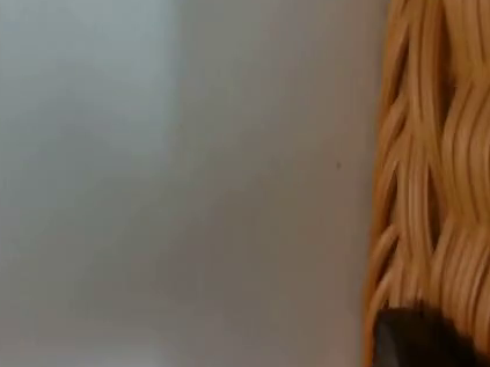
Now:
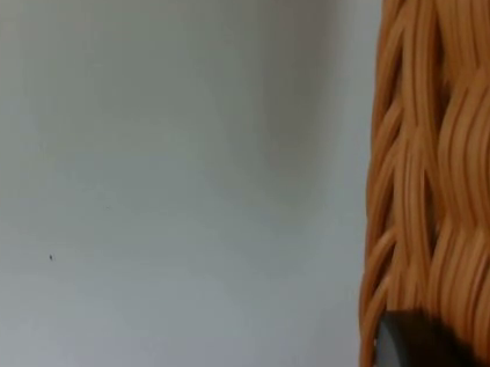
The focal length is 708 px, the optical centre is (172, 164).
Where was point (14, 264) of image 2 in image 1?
out of view
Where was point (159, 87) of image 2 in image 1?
out of view
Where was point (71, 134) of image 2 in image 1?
out of view
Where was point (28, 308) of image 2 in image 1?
out of view
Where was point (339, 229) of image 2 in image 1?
out of view
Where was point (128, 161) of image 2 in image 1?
out of view
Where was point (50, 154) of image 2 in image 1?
out of view
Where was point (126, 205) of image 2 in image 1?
out of view
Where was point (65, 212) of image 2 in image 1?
out of view
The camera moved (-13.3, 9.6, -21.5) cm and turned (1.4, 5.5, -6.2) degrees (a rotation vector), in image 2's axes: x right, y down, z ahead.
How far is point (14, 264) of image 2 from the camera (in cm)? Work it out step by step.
Match in image 1: out of view, so can't triangulate
Depth: about 26.8 cm
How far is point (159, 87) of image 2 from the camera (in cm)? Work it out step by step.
Match in image 1: out of view, so can't triangulate
Depth: about 28.4 cm
